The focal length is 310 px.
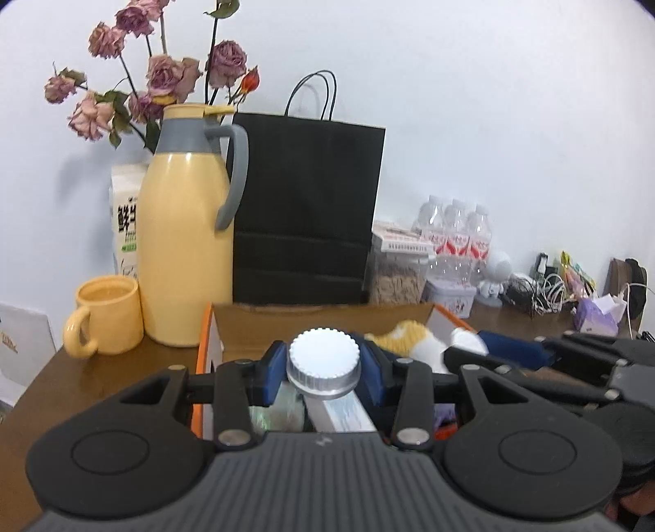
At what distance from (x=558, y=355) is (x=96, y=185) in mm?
800

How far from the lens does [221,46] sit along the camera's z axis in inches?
12.69

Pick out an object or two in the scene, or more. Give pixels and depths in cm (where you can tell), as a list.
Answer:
- yellow thermos jug [186,246]: 34.1 cm
- yellow mug [105,315]: 30.6 cm
- plush toy [403,334]: 35.6 cm
- milk carton [125,213]: 38.6 cm
- black paper bag [305,209]: 49.9 cm
- white ridged bottle cap [324,360]

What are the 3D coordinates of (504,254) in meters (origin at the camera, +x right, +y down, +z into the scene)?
(0.434, -0.045, 0.651)

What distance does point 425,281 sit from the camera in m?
0.552

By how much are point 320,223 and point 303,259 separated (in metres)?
0.068

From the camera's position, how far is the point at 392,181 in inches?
24.12

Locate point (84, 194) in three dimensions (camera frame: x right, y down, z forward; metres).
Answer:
(-0.546, -0.178, 0.516)

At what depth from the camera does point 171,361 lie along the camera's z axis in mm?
343

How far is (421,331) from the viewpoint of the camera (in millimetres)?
353

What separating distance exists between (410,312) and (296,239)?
0.221 meters

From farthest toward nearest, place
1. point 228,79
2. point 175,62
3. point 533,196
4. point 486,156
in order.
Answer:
point 533,196 > point 486,156 > point 228,79 > point 175,62

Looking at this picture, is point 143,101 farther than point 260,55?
No

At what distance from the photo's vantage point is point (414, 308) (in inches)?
17.41

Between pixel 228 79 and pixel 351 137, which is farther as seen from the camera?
pixel 351 137

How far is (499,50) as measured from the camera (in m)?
0.519

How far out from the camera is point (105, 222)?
1.789ft

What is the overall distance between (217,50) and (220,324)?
0.376 metres
